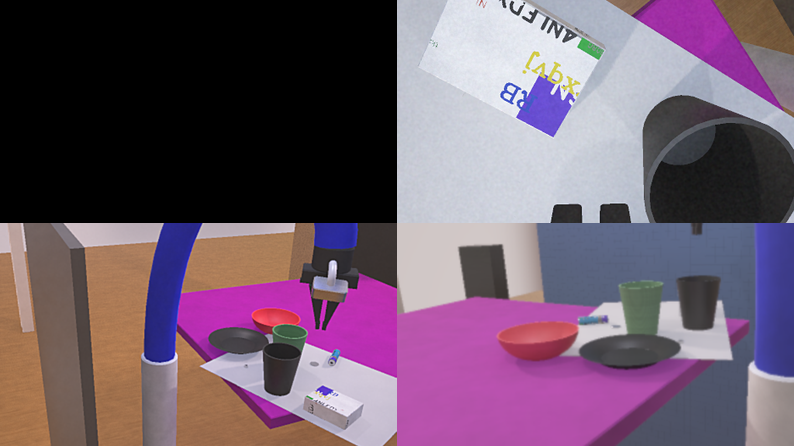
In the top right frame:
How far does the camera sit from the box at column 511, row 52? 234 millimeters
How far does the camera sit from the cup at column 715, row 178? 260 millimeters
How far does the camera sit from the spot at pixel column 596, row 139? 285 millimeters
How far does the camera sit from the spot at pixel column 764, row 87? 276 millimeters
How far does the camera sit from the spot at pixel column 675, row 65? 270 millimeters
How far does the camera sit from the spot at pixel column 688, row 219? 228 millimeters
